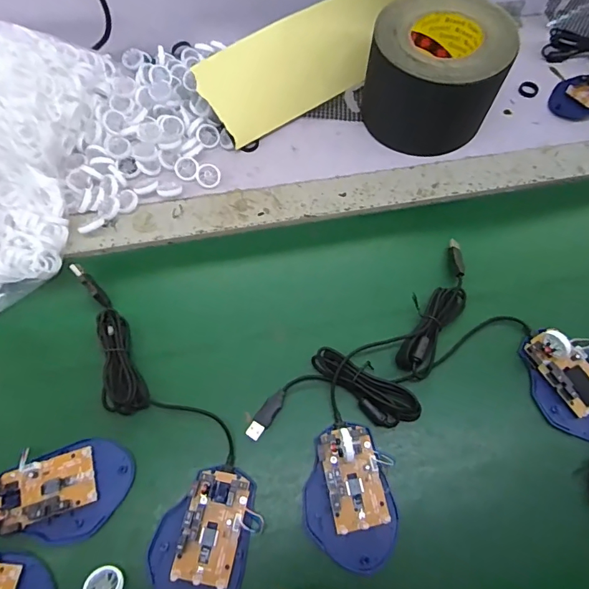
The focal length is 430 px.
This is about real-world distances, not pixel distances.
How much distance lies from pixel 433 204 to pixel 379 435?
0.273 metres

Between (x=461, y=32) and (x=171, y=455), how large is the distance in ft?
1.792

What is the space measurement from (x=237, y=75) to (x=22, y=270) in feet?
1.028

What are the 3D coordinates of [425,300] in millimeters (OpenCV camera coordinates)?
(131, 6, 422)

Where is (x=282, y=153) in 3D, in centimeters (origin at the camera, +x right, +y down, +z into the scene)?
(-1.4, -17.0, 52.6)

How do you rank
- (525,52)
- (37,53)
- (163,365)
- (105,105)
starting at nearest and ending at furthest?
(163,365) < (37,53) < (105,105) < (525,52)

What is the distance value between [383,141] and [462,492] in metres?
0.410

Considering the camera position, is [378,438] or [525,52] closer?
[378,438]

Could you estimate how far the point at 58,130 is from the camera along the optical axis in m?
0.474

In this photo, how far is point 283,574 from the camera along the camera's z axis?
0.333 m

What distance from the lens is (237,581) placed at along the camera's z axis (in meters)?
0.327

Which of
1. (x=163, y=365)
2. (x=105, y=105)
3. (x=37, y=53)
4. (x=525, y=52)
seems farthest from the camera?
(x=525, y=52)

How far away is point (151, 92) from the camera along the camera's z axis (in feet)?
1.716

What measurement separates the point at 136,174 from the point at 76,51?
0.150m

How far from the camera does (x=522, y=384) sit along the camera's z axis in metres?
0.392

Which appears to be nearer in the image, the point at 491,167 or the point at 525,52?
the point at 491,167

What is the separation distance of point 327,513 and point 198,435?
0.418 ft

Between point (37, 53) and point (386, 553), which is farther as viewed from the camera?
point (37, 53)

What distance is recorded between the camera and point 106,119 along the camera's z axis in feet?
1.687

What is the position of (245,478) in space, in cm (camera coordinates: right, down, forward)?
(-4.0, 15.4, 35.7)

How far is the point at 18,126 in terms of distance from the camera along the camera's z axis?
0.452m

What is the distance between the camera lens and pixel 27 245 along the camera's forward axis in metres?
0.451

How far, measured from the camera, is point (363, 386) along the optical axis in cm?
37.7
